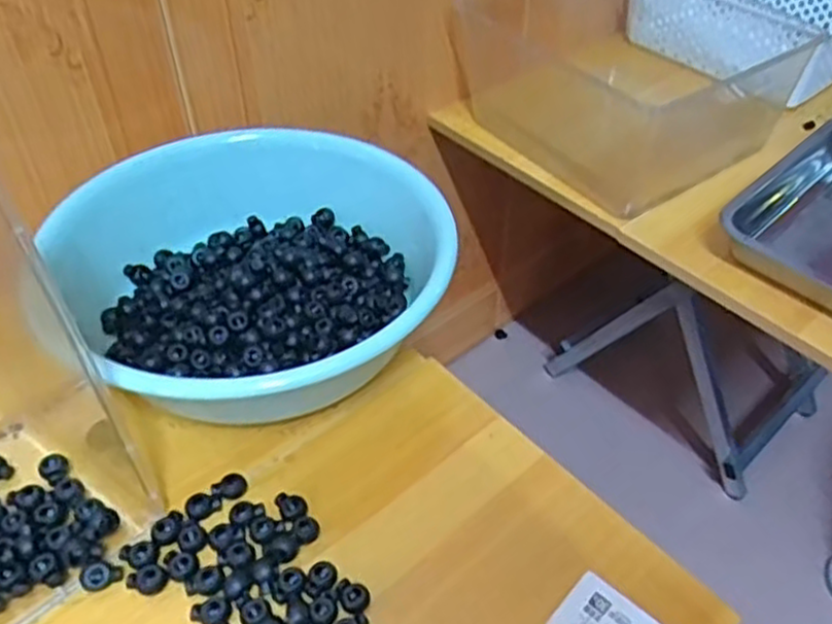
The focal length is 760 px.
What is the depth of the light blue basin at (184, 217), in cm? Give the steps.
Edge pixels: (35, 247), (459, 247)
True size ≈ 33.7 cm
Size in the image = 459 - 35 = 424 px
Distance = focal length * true size / size in the image = 760 * 33.7 / 424 = 60.4 cm
